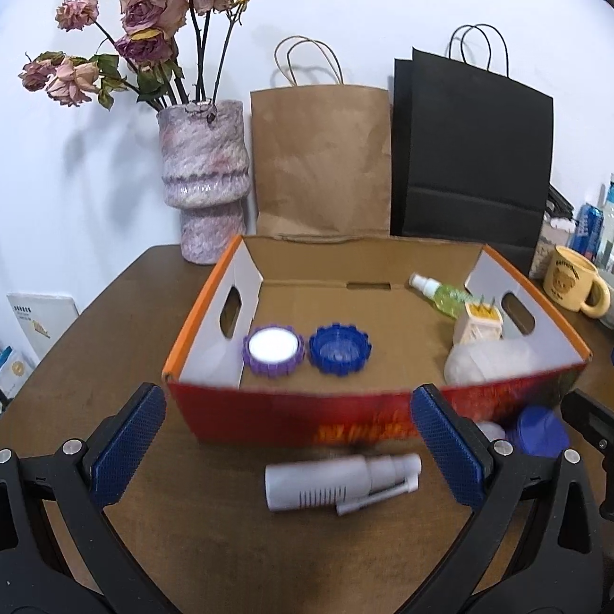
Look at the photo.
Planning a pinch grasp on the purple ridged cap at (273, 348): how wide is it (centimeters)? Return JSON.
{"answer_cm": 5.1}
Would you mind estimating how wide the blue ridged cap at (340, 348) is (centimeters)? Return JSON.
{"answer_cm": 5.3}
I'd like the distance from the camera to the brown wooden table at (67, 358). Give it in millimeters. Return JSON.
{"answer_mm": 252}
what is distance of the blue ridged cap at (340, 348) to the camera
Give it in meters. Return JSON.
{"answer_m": 0.248}
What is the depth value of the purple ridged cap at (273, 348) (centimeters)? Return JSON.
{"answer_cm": 24.1}
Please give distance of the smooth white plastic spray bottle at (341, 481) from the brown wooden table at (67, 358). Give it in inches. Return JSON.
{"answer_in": 11.8}
